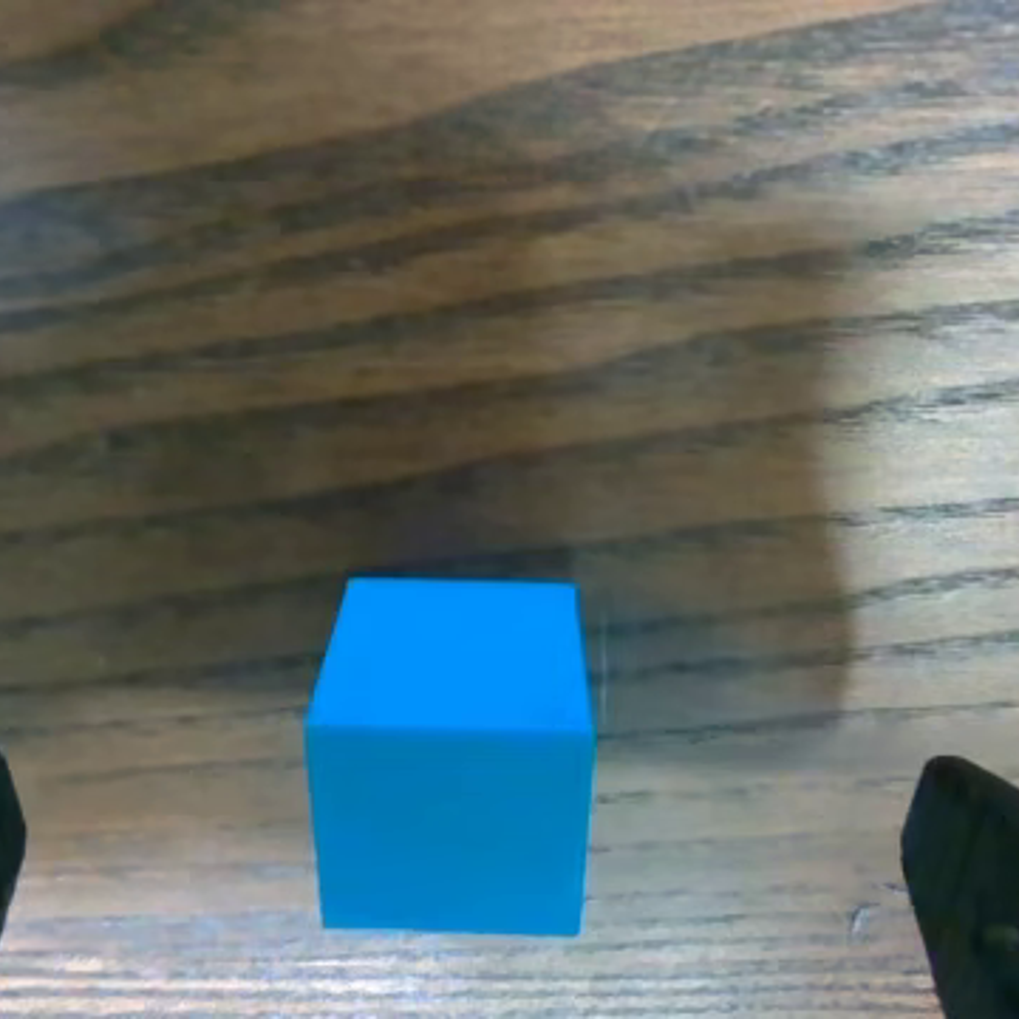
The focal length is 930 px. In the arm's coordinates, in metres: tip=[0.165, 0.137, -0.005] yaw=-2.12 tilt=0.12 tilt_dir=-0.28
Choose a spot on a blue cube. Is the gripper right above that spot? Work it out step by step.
Blue cube: pixel (451, 711)
Spot straight below the gripper: (459, 803)
Gap right in the image ≈ -0.001 m
Gap up in the image ≈ 0.018 m
Image right, in the arm's axes = (cos(yaw), sin(yaw)) = (cos(-2.12), sin(-2.12)) = (-0.522, -0.853)
Image up, in the arm's axes = (-sin(yaw), cos(yaw)) = (0.853, -0.522)
Move = gap right × image right + gap up × image up = -0.001 × (-0.522, -0.853) + 0.018 × (0.853, -0.522) = (0.016, -0.009) m
New position = tip + move = (0.165, 0.137) + (0.016, -0.009) = (0.181, 0.128) m
Length of the move = √(0.016² + (-0.009)²) = 0.018 m
Lined up (within 0.02 m)? 0.018 < 0.02, so yes
